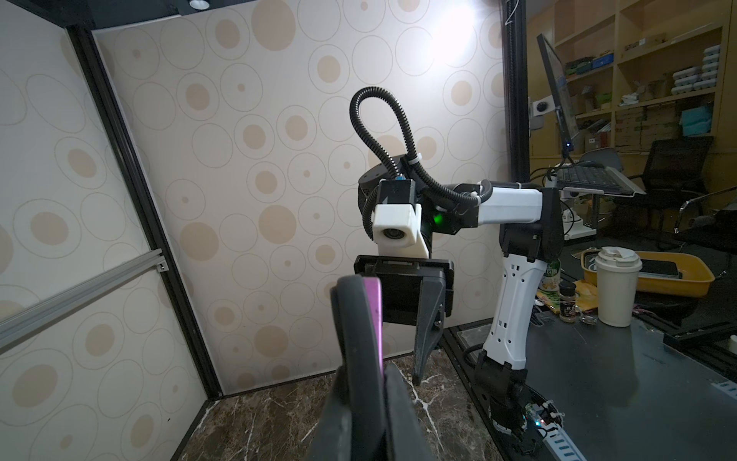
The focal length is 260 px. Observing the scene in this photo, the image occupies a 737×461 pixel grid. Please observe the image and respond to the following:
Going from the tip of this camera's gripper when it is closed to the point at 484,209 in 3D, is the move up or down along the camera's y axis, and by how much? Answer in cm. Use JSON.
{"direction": "up", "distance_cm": 8.0}

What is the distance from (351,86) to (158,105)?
1.598 ft

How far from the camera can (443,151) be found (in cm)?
72.0

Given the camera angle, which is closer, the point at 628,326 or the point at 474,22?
the point at 474,22

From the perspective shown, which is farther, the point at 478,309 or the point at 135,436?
the point at 478,309

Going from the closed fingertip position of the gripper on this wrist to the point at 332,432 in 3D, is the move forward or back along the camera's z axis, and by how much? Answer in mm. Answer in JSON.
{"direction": "back", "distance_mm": 30}

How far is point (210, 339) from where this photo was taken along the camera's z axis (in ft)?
2.593

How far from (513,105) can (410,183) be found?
0.652 metres

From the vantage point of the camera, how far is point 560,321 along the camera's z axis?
0.771 metres

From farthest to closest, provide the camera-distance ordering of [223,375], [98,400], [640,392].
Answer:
[223,375] > [640,392] > [98,400]

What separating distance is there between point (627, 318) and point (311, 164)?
37.23 inches

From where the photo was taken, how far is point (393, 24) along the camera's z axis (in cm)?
64.4

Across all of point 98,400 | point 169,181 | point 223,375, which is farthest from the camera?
point 223,375

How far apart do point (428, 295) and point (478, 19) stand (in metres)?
0.739

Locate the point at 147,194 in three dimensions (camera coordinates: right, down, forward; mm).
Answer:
(-572, -90, 676)

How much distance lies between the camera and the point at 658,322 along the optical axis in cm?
69.8

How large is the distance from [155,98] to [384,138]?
583 millimetres

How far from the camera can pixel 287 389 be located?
2.408 ft

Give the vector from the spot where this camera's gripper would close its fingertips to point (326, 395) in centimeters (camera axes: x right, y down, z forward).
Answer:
(-10.3, 36.0, 59.5)

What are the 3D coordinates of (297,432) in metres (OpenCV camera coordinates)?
(-0.159, 0.444, 0.606)

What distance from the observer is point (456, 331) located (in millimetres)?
824

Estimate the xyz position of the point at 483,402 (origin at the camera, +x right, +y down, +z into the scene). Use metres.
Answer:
(0.266, 0.361, 0.579)

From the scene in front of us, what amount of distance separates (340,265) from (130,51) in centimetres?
71.7

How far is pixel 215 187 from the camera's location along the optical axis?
0.697 meters

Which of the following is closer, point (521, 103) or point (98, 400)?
point (98, 400)

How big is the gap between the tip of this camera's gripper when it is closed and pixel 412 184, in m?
0.150

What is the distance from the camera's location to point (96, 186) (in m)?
0.578
